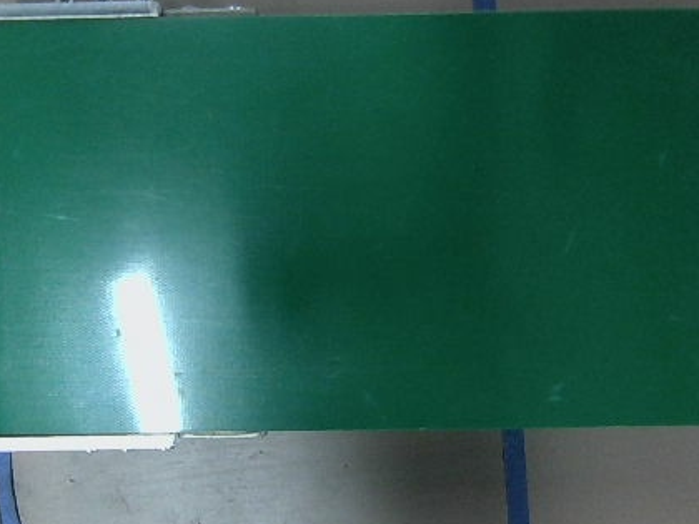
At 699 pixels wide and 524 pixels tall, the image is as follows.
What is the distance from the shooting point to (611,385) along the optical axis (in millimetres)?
290

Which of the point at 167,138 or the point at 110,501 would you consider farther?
the point at 110,501

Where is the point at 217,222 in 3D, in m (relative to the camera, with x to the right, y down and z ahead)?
(-0.048, -0.014, 0.277)

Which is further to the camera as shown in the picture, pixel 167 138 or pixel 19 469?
pixel 19 469

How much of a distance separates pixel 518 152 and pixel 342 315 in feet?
0.282

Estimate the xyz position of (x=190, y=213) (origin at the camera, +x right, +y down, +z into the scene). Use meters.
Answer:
(-0.058, -0.018, 0.276)

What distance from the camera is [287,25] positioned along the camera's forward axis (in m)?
0.272

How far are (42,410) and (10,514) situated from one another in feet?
0.361

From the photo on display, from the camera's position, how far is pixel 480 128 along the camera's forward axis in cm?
28.0

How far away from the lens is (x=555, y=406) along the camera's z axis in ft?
0.950

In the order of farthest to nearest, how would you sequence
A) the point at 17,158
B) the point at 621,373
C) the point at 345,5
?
1. the point at 345,5
2. the point at 621,373
3. the point at 17,158

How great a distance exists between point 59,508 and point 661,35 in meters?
0.323

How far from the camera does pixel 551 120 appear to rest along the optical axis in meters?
0.281

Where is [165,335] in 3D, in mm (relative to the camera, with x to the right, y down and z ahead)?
(-68, 27, 279)

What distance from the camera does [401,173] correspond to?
0.280 m

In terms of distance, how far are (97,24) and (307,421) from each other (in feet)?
0.527

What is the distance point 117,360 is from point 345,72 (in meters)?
0.133

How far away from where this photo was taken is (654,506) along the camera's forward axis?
371 mm

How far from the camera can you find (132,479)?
354 millimetres

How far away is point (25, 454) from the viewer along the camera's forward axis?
1.147 ft

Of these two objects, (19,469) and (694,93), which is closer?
(694,93)

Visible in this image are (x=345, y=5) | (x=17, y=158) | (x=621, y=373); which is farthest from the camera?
(x=345, y=5)

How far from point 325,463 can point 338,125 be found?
0.166 m
